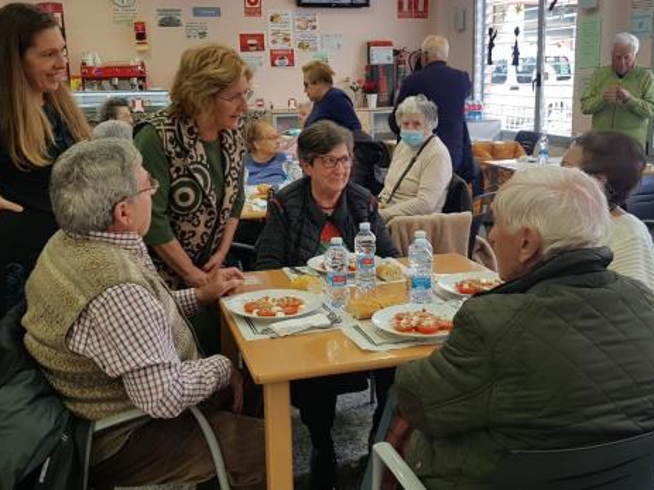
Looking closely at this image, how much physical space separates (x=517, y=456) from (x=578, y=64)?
19.2 ft

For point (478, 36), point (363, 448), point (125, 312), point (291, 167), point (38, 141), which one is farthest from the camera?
point (478, 36)

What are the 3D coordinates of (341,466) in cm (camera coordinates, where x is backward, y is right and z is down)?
(-264, 5, 78)

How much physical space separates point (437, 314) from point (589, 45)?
16.3ft

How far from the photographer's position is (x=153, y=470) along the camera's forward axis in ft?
5.97

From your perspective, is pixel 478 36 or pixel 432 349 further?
pixel 478 36

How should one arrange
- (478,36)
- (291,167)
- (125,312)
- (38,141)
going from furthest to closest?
(478,36) → (291,167) → (38,141) → (125,312)

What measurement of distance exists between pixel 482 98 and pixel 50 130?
22.0 ft

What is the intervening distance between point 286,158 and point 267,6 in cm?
406

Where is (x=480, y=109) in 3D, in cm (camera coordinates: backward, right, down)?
(-808, 166, -146)

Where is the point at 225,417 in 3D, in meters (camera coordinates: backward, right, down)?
(-1.92, -0.26, 0.44)

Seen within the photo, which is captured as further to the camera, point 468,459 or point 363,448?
point 363,448

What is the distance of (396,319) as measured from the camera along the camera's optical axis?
193cm

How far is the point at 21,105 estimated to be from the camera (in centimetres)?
220

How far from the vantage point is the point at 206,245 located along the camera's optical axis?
8.38 feet

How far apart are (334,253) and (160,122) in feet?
2.28

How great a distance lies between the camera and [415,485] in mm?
1442

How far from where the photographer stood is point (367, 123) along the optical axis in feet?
27.6

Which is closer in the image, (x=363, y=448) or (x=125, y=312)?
(x=125, y=312)

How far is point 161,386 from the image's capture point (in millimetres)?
1658

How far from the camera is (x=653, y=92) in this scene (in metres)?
5.13

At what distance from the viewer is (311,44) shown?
27.9ft

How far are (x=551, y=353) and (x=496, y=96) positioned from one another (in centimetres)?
717
